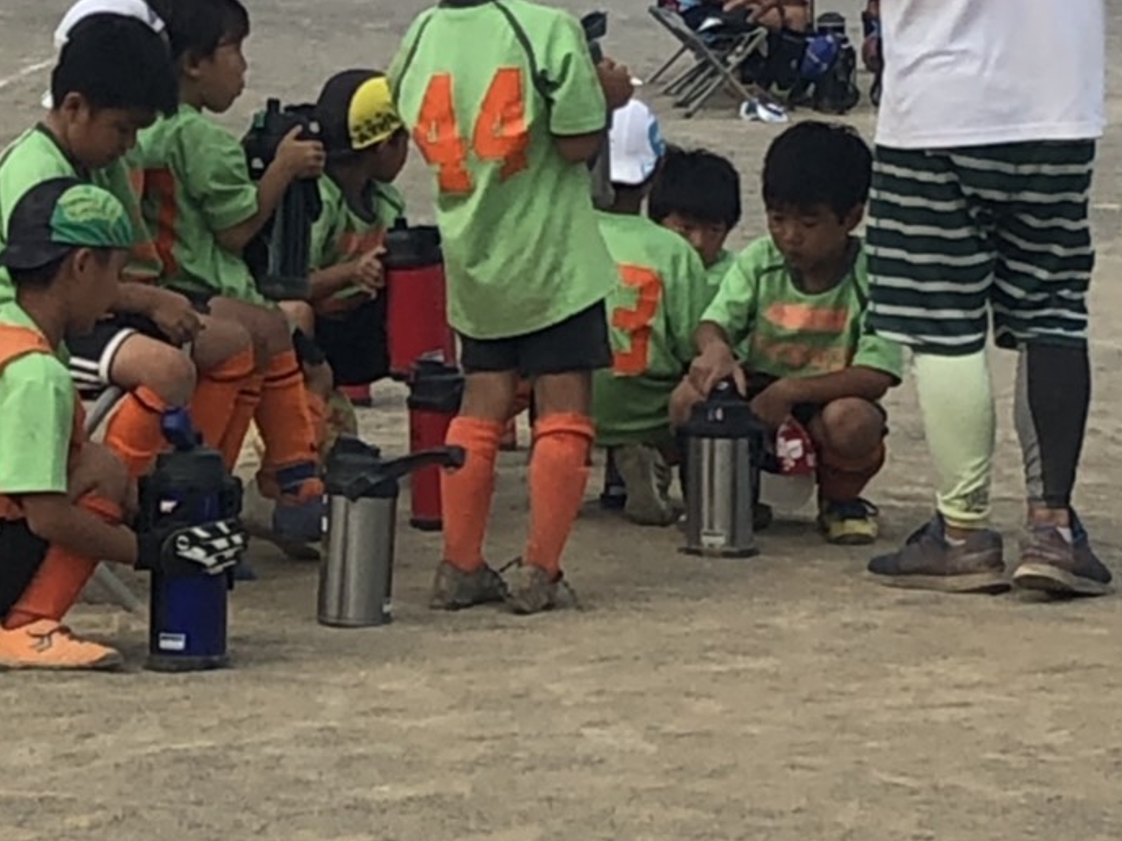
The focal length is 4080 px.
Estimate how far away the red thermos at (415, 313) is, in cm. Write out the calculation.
Edges: (398, 227), (408, 379)
Real size parallel to the image plane ≈ 33.0 cm
Apparent size = √((408 − 398)² + (379 − 227)²) = 152 px
Depth = focal length × real size ÷ apparent size = 4080 × 33.0 ÷ 152 = 885.8 cm
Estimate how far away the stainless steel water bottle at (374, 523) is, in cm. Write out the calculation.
Edges: (354, 439), (354, 629)
Real size parallel to the image plane ≈ 35.2 cm
Apparent size = 629 − 439 = 190 px
Depth = focal length × real size ÷ apparent size = 4080 × 35.2 ÷ 190 = 755.9 cm
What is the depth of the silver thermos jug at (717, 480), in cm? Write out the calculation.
Edges: (726, 380), (726, 559)
Real size parallel to the image plane ≈ 36.7 cm
Apparent size = 559 − 380 = 179 px
Depth = focal length × real size ÷ apparent size = 4080 × 36.7 ÷ 179 = 836.5 cm
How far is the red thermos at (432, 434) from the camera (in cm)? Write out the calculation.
Edges: (437, 358), (425, 532)
Real size parallel to the image plane ≈ 36.3 cm
Apparent size = √((437 − 425)² + (532 − 358)²) = 174 px
Depth = focal length × real size ÷ apparent size = 4080 × 36.3 ÷ 174 = 851.2 cm
